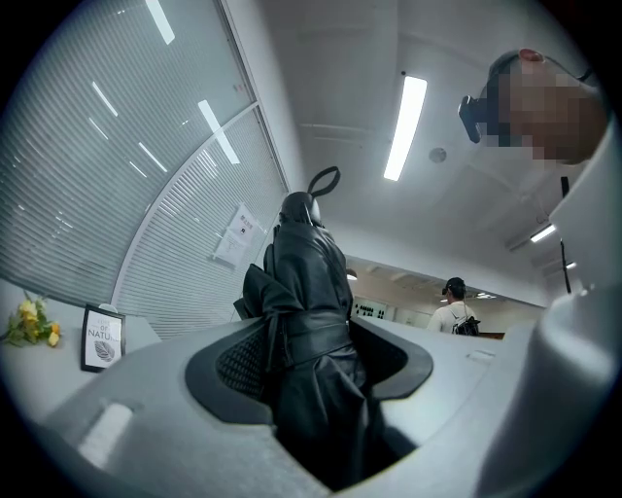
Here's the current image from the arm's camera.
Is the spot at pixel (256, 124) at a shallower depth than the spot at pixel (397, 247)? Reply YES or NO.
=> YES
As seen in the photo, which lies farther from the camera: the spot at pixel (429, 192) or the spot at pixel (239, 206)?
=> the spot at pixel (429, 192)
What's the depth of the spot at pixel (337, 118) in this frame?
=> 1.70m
